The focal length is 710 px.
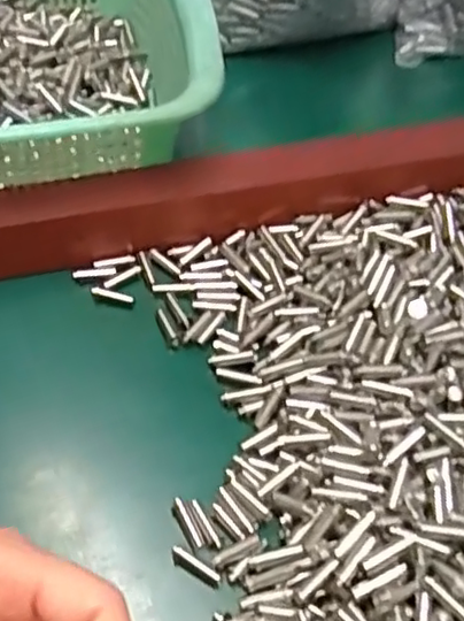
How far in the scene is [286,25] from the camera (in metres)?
0.457

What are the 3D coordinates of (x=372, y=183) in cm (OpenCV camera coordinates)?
(7.2, -6.6, 37.7)

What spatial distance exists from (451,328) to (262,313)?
86 mm

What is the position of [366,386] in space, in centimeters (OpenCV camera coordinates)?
(5.6, 3.2, 30.5)

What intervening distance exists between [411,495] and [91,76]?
28.2 centimetres

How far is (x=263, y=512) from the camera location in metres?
0.280

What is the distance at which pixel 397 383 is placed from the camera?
30.6 cm

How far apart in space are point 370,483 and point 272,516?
0.131ft

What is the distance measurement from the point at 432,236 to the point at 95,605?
9.92 inches

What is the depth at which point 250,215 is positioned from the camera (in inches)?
14.57

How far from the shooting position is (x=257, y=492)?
0.285m

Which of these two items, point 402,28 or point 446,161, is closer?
point 446,161

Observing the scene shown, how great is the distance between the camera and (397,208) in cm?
38.2

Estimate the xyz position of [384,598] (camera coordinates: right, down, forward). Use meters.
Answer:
(0.051, 0.098, 0.247)

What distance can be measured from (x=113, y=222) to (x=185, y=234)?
4.2cm

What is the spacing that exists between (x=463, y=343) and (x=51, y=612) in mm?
209

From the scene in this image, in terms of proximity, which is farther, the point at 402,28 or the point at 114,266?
the point at 402,28

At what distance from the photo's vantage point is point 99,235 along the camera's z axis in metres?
0.346

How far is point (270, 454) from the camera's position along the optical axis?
30.2 cm

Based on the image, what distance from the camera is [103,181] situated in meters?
0.344
